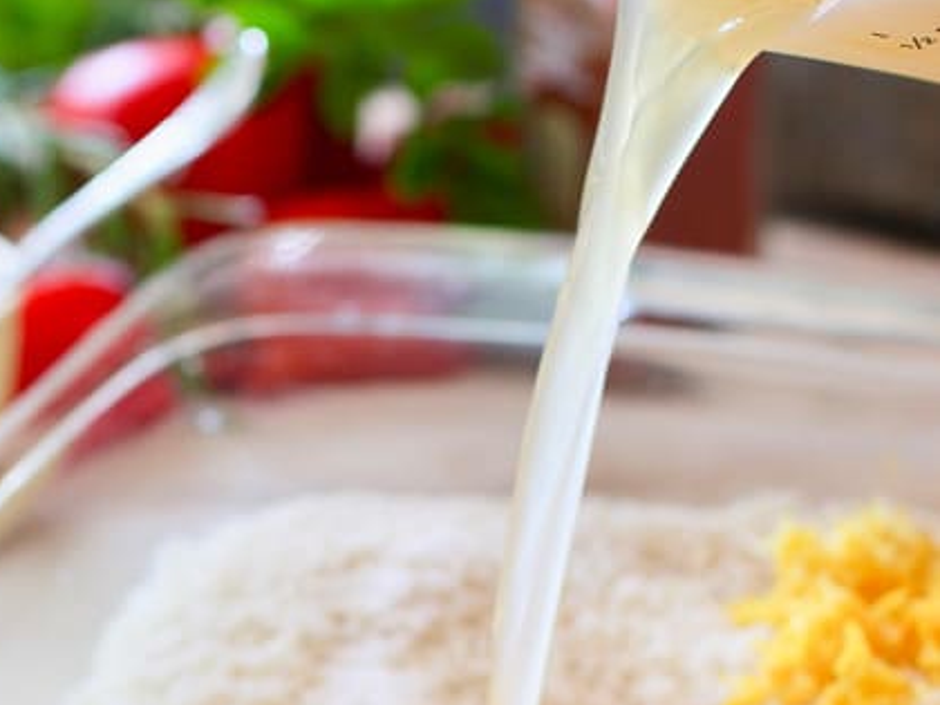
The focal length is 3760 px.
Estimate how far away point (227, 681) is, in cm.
60.9
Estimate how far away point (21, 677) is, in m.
0.626
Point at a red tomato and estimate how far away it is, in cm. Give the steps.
Position in the image: (164, 88)
Opposite edges: (68, 68), (307, 157)
Apparent span = sqrt((307 - 68)**2 + (157 - 68)**2) = 255 px
Real span ~ 5.2 cm
Distance = focal length * real span / apparent span = 3760 * 5.2 / 255 = 76.7 cm
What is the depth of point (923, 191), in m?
0.782
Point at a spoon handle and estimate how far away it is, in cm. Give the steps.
Position in the image: (153, 153)
Opposite edges: (16, 271), (267, 52)
Apparent span = sqrt((267 - 16)**2 + (271 - 52)**2) = 333 px
Real span ~ 6.4 cm
Distance = focal length * real span / apparent span = 3760 * 6.4 / 333 = 72.3 cm
